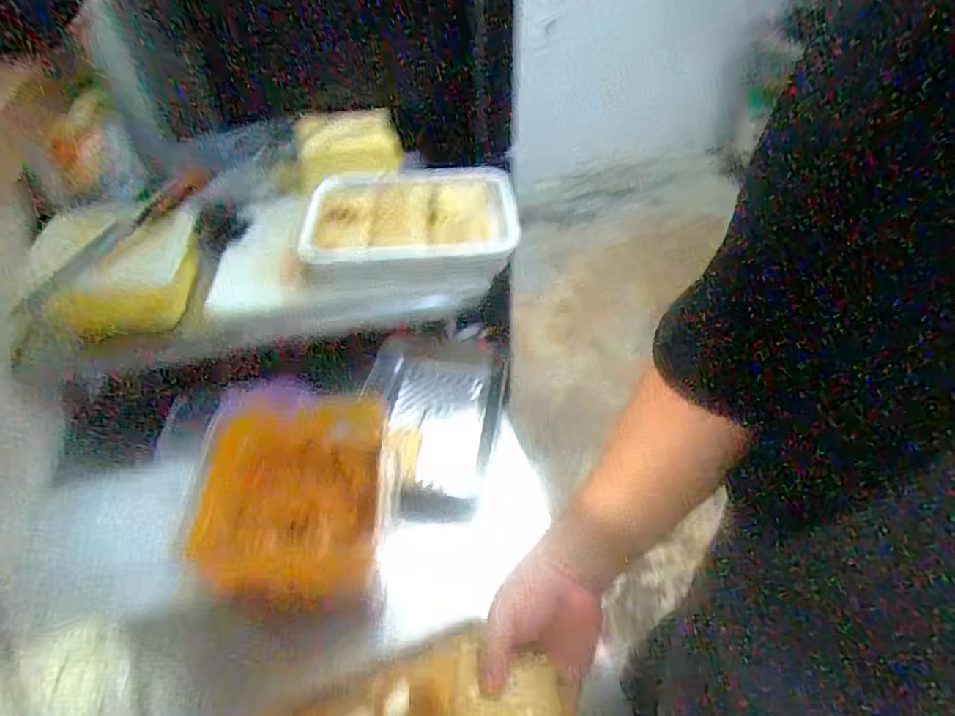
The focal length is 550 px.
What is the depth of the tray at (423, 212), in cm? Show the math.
Endpoints: (302, 222), (518, 213)
True span ≈ 31.6 cm
Span in pixels = √((518 - 302)² + (222 - 213)²) = 216 px
Distance = focal length · true span / span in pixels = 550 · 31.6 / 216 = 80.5 cm
